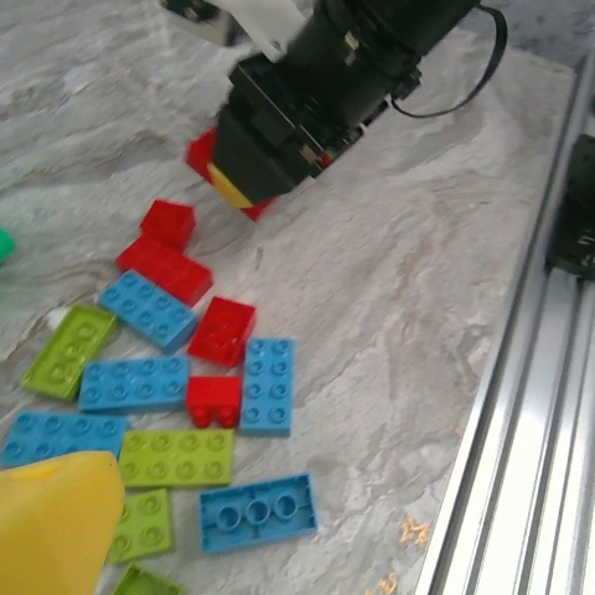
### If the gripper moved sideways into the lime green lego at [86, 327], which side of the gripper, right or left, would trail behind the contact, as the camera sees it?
Right.

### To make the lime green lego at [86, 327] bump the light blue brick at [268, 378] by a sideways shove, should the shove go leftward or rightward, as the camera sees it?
Rightward.

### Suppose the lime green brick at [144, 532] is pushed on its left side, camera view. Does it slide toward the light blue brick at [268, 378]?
Yes.

